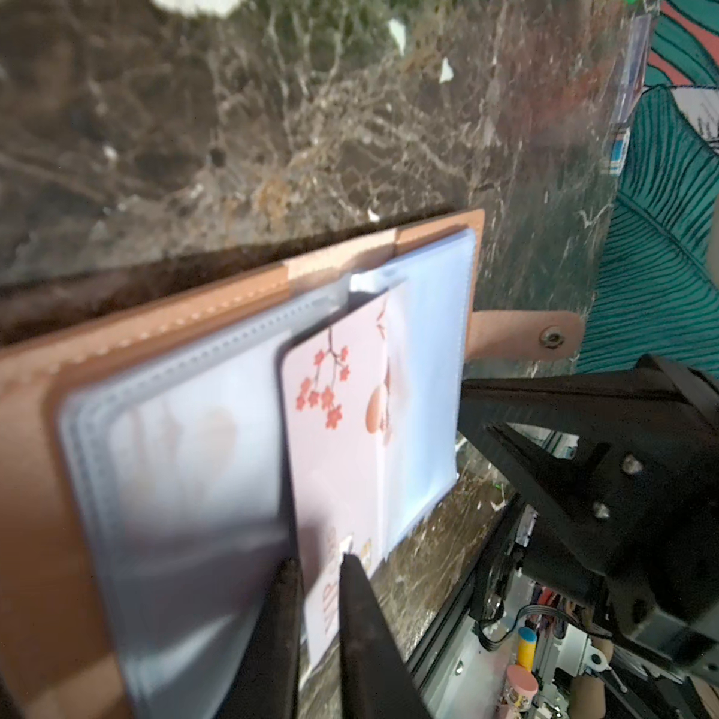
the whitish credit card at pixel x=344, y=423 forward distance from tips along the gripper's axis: 0.016 metres.
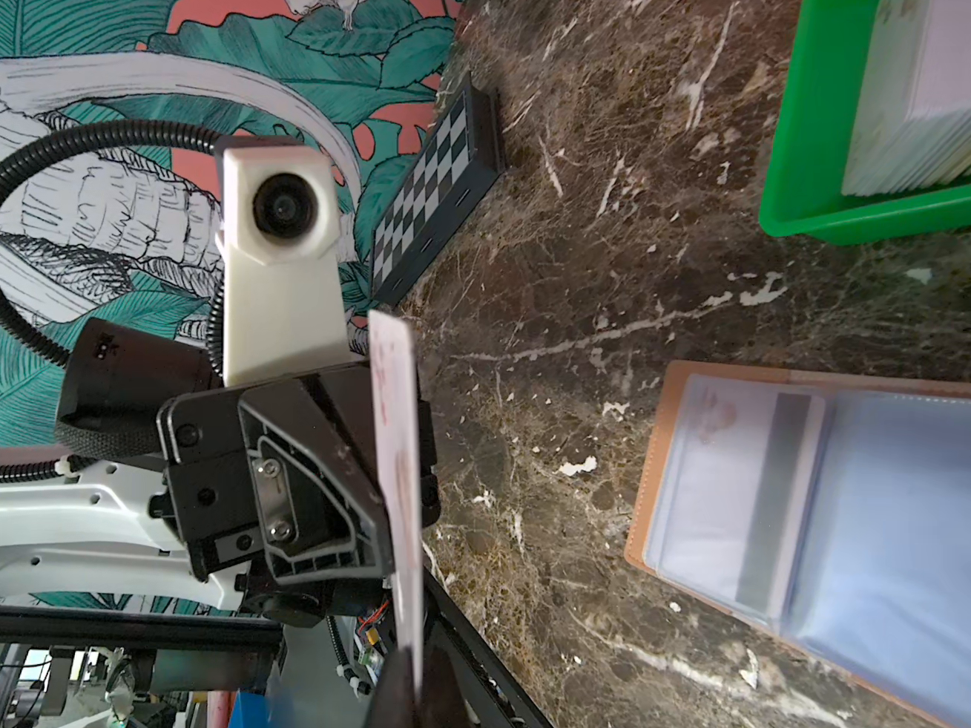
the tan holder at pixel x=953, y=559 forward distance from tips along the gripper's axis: 0.057 metres.
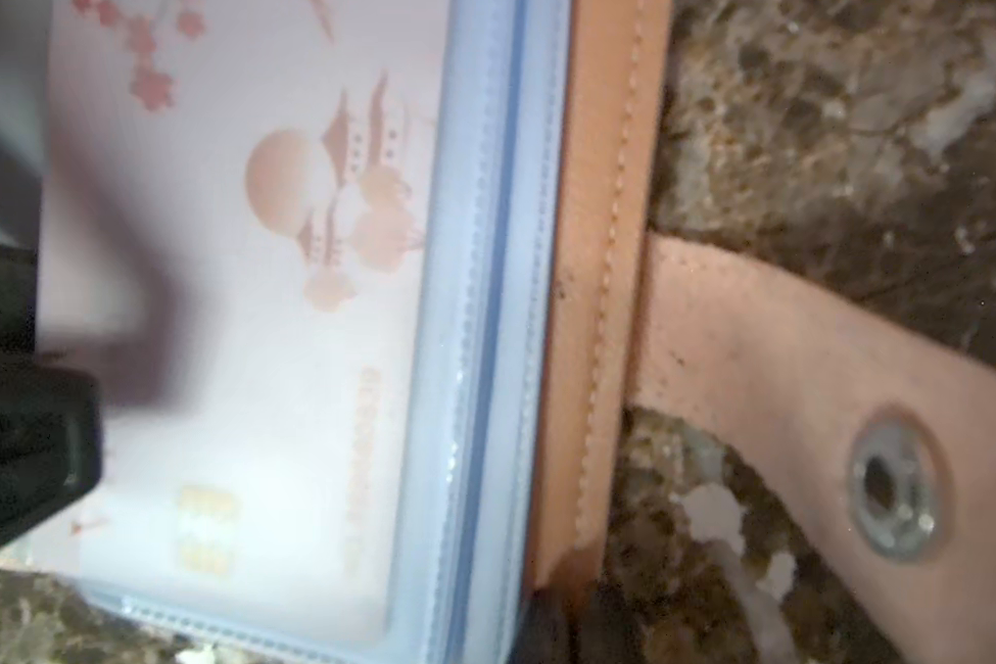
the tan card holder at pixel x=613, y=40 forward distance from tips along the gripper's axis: 0.024 metres.
